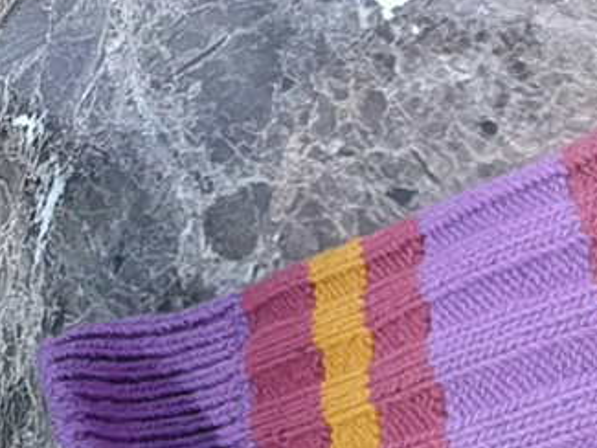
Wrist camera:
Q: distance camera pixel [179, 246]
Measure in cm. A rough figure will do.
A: 13
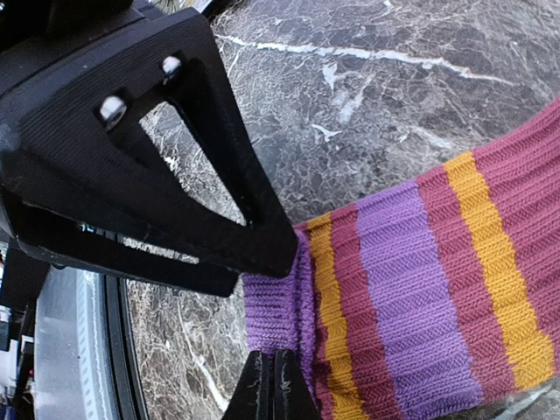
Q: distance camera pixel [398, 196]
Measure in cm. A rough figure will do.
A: 9
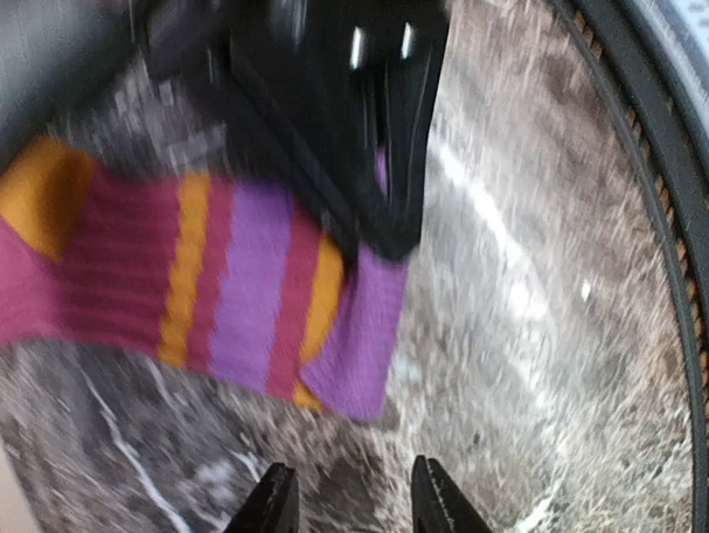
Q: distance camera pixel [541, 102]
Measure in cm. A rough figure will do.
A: 14
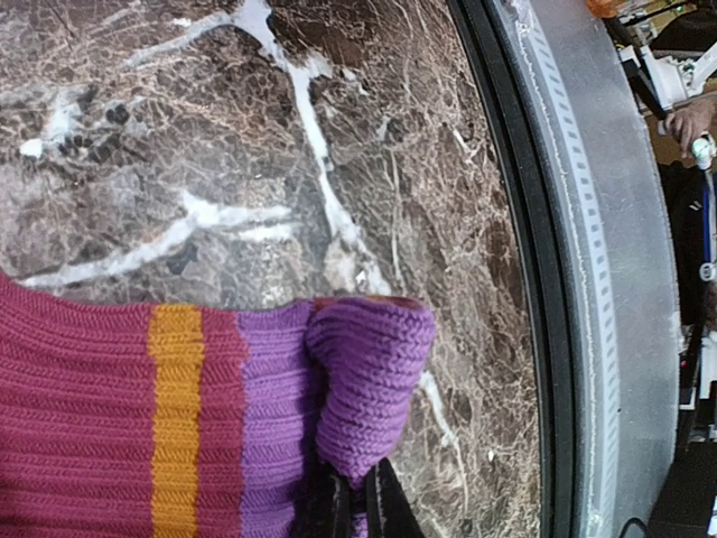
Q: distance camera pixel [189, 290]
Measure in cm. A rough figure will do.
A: 8
